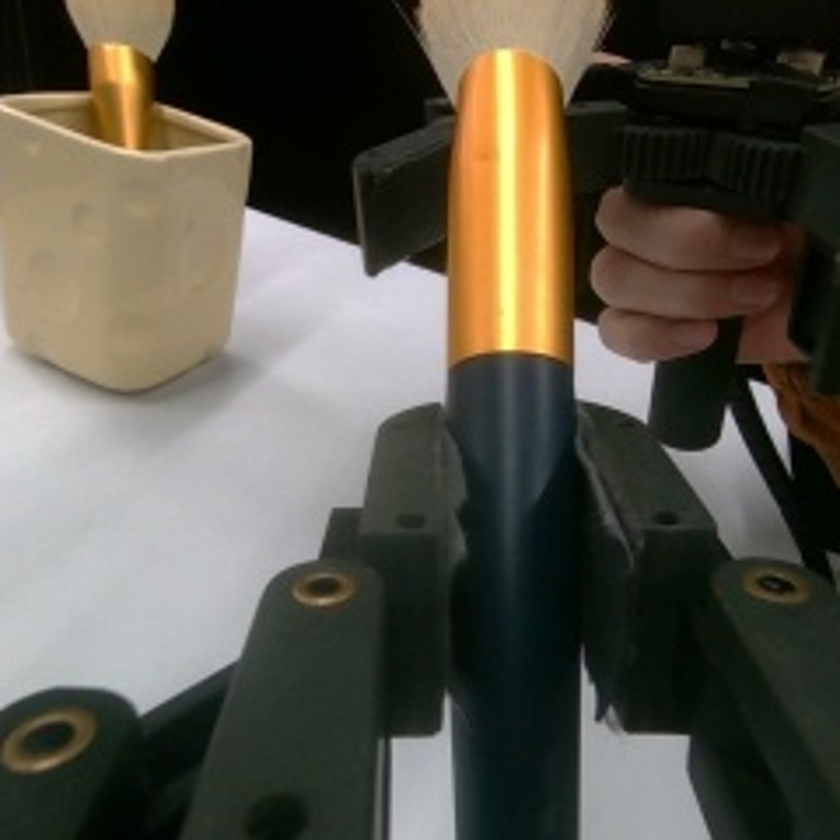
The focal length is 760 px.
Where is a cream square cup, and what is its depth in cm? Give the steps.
Location: (117, 218)
Opposite edges: (1, 243), (239, 243)
Apparent size = 239 - 1 = 238 px
Physical size: about 9.5 cm
Depth = focal length * physical size / apparent size = 760 * 9.5 / 238 = 30.3 cm
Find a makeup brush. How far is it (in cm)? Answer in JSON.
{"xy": [127, 85], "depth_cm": 32.7}
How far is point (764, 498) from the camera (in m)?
0.39
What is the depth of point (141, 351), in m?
0.32
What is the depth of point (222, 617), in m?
0.24
